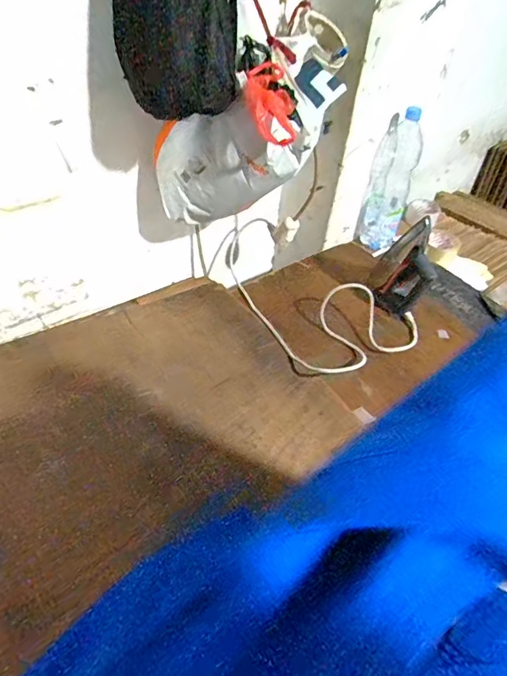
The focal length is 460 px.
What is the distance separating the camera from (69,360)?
876 mm

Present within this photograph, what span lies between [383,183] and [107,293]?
0.710 meters

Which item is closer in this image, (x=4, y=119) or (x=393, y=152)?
(x=4, y=119)

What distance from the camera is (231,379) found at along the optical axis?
864 millimetres

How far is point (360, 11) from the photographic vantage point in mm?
855

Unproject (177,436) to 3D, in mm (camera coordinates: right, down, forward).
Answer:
(-129, 167, 783)

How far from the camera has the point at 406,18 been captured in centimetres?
97.9

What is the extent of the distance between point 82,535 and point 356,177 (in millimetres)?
915

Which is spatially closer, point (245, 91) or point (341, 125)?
point (245, 91)

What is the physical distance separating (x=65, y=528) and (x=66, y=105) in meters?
0.661

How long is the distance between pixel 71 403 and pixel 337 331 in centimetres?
53.7

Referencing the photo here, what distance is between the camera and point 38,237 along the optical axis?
862 mm

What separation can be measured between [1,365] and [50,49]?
536 millimetres

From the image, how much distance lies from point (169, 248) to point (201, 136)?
0.372 meters

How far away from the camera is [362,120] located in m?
0.968

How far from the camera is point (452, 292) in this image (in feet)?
3.505

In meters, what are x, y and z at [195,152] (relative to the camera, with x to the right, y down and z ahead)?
(-0.098, -0.311, 0.772)

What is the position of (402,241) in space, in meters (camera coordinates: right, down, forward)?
(0.303, -0.196, 0.941)

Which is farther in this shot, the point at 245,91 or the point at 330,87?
the point at 330,87

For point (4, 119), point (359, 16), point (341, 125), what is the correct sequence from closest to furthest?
point (4, 119) < point (359, 16) < point (341, 125)

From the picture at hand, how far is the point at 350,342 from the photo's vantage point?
95.0cm

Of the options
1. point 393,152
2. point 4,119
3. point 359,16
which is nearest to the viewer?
point 4,119

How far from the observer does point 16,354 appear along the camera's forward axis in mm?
879
